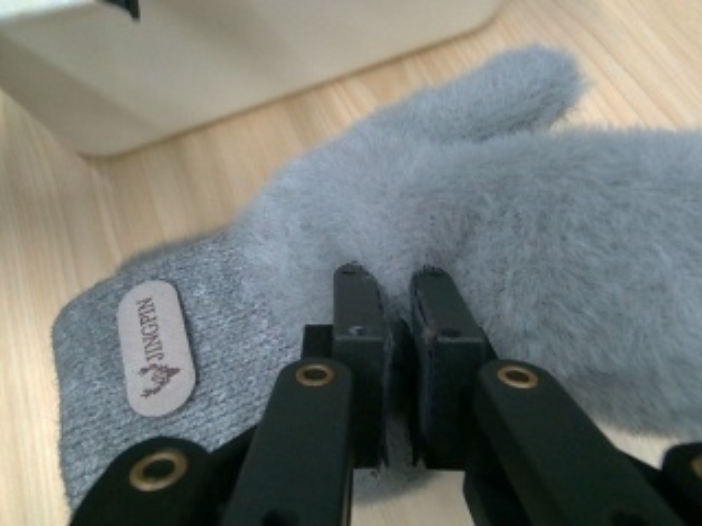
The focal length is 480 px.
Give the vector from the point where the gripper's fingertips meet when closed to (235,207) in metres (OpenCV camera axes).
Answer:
(-0.064, -0.037, 0.124)

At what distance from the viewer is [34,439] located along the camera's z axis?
0.650ft

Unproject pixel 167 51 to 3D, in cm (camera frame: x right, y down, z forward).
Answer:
(-7.5, -8.6, 19.2)

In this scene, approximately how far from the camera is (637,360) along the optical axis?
0.092 meters

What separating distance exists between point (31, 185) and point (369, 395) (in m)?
0.250

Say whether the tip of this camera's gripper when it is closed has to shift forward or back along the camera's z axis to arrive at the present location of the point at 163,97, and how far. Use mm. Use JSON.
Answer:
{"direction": "forward", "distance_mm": 104}

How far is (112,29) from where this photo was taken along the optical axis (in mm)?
172

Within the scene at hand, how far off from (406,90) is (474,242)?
183mm

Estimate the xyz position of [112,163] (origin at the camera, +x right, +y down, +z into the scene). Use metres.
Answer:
(-0.126, -0.053, 0.247)

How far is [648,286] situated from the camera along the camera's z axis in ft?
0.308

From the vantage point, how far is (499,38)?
0.897 feet

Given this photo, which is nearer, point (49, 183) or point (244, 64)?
point (244, 64)

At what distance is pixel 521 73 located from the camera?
5.17 inches

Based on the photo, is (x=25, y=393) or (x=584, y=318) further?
(x=25, y=393)

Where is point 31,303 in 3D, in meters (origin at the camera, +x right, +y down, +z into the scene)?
(-0.152, 0.019, 0.220)

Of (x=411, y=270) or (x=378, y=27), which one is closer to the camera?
(x=411, y=270)

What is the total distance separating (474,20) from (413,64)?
0.040 m

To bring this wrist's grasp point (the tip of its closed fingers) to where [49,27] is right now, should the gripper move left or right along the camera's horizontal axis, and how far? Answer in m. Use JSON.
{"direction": "left", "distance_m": 0.111}

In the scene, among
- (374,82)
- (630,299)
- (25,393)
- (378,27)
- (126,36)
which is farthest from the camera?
(374,82)

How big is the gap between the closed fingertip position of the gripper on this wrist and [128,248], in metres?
0.165

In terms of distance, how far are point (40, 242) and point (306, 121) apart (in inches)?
5.82

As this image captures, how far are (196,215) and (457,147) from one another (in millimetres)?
157

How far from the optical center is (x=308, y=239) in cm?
10.7

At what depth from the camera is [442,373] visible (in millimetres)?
70

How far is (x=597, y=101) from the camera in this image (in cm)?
25.6

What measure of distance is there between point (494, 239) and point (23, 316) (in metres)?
0.221

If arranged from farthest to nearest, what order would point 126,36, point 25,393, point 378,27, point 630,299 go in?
point 378,27, point 25,393, point 126,36, point 630,299
